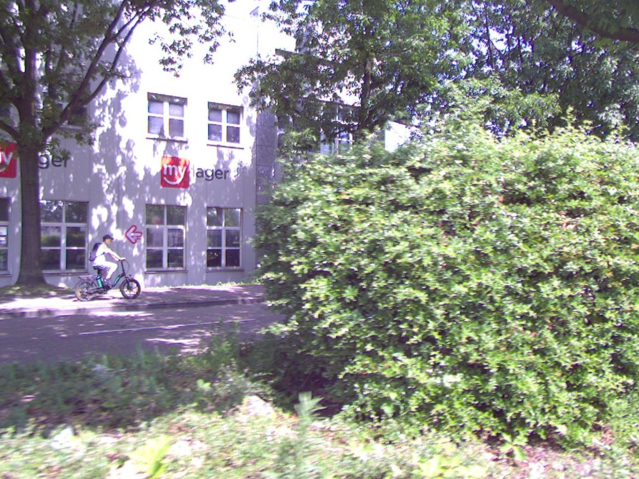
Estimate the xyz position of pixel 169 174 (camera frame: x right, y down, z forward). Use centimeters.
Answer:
(-710, -296, 2416)

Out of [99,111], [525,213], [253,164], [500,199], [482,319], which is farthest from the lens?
[253,164]

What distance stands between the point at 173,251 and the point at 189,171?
3.76 metres

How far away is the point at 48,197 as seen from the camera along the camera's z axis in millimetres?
21327

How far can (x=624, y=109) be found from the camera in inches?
815

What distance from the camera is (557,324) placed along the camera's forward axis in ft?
11.5

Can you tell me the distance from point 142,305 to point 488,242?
1043 cm

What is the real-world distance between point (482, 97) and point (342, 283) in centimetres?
171

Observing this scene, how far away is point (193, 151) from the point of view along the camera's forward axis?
24.9m

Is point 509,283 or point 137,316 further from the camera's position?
point 137,316

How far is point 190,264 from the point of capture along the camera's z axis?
24796mm

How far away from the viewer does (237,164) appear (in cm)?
2619

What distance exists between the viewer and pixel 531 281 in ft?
11.7

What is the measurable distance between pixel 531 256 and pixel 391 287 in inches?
36.5

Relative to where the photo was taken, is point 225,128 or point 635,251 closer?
point 635,251

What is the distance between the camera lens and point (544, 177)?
152 inches

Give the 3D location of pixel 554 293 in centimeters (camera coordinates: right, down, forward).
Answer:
(152, 34, 353)

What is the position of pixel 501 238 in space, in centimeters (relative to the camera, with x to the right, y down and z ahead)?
(125, -1, 370)

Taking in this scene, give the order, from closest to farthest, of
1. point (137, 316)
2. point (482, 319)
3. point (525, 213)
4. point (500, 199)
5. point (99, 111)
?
point (482, 319), point (525, 213), point (500, 199), point (137, 316), point (99, 111)

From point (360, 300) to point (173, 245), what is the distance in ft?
72.9

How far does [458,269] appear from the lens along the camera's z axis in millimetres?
3524

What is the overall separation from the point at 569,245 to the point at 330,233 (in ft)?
5.15

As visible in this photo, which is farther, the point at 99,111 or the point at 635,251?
the point at 99,111
